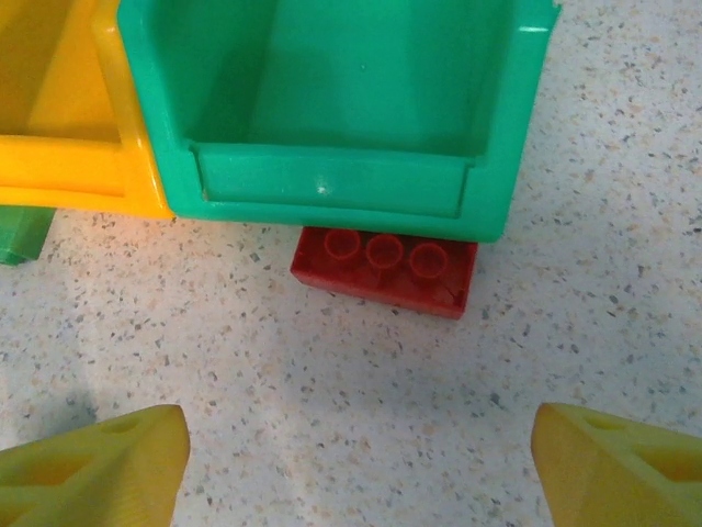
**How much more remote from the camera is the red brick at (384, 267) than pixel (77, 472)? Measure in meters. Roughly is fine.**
Around 0.09 meters, I think.

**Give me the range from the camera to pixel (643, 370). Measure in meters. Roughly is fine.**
0.15 meters from the camera.

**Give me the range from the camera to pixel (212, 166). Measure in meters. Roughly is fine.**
Estimated at 0.15 meters.

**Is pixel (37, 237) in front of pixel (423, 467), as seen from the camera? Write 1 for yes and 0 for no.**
0

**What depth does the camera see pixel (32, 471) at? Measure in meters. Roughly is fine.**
About 0.07 meters from the camera.

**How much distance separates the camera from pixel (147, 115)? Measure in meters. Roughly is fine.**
0.14 meters or so.

